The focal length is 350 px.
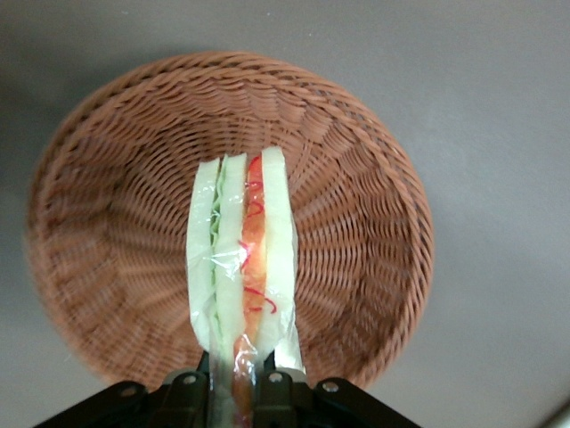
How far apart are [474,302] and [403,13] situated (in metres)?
0.254

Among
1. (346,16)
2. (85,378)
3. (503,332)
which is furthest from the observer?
(85,378)

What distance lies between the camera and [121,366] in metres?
0.287

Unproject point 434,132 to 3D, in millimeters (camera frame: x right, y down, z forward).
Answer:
(116, -68, 273)

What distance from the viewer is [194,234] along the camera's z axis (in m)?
0.137

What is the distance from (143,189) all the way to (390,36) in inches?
8.72

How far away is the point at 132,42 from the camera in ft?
0.837

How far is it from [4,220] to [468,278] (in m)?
0.414

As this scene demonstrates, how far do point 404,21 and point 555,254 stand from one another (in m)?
0.238

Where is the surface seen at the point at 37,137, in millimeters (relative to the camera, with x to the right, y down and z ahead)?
(-202, -65, 277)

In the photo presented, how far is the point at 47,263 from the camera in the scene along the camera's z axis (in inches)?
10.05

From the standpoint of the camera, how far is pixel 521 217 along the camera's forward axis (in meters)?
0.294

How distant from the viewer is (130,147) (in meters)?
0.261

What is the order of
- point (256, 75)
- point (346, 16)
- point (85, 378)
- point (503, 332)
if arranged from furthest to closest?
1. point (85, 378)
2. point (503, 332)
3. point (346, 16)
4. point (256, 75)

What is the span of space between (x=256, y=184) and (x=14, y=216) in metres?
0.273

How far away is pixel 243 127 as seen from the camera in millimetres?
259

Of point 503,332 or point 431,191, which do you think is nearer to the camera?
point 431,191

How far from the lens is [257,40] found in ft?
0.833

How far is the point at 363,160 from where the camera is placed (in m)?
0.240

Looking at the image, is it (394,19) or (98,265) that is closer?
(394,19)

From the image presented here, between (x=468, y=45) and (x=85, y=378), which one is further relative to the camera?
(x=85, y=378)

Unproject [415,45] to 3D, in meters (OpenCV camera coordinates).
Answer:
(0.095, -0.128, 0.254)

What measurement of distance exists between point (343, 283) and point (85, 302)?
0.703 ft
